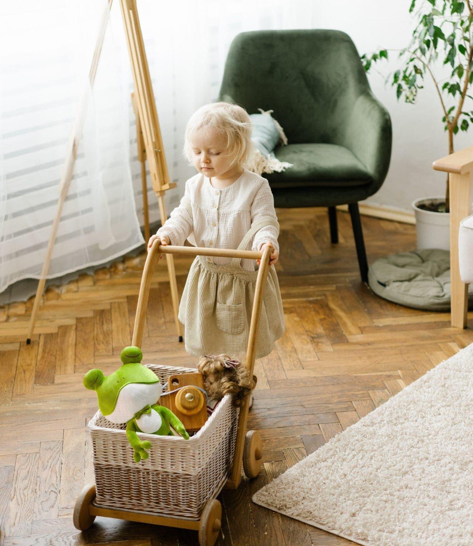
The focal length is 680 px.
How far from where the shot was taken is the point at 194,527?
1.42m

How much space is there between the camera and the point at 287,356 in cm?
222

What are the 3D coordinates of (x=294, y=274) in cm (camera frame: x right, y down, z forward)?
(24, 1, 281)

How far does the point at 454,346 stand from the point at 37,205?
1.57m

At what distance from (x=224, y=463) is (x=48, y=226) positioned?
1389 millimetres

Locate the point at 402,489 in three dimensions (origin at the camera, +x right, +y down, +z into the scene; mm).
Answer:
(385, 501, 1575)

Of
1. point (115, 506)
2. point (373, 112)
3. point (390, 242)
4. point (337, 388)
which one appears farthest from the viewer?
point (390, 242)

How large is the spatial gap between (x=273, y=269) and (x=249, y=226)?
15cm

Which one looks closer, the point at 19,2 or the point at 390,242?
the point at 19,2

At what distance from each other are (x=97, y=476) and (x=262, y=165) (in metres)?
1.39

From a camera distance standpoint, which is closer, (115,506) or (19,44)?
(115,506)

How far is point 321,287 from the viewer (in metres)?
2.71

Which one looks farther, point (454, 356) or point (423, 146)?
point (423, 146)

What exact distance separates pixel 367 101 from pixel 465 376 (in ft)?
3.87

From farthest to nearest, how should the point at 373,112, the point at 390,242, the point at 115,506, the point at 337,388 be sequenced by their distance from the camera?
the point at 390,242
the point at 373,112
the point at 337,388
the point at 115,506

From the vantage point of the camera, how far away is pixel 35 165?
8.18ft

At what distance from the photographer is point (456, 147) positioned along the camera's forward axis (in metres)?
3.15

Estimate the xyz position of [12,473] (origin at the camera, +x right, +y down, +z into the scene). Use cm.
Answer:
(-55, 50, 168)

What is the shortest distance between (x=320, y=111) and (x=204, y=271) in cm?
137

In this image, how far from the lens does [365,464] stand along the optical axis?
166cm

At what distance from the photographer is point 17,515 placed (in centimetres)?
155

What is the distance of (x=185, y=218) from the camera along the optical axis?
5.68 ft

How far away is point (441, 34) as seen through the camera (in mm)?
2520
